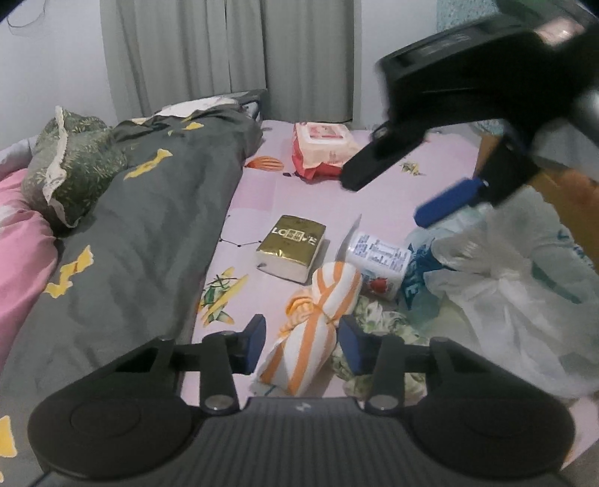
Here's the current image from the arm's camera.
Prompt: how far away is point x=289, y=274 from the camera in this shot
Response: 27 cm

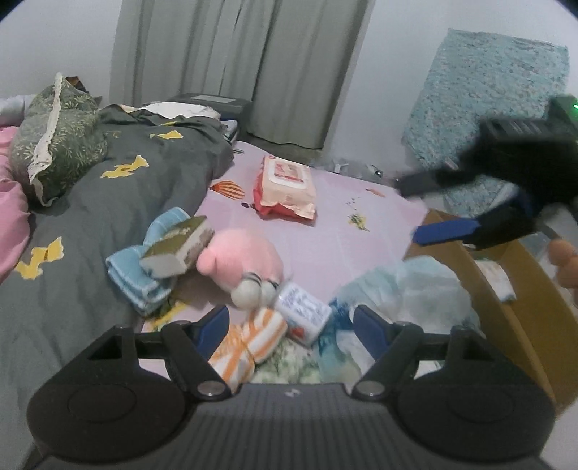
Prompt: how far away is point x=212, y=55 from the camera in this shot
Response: 193 cm

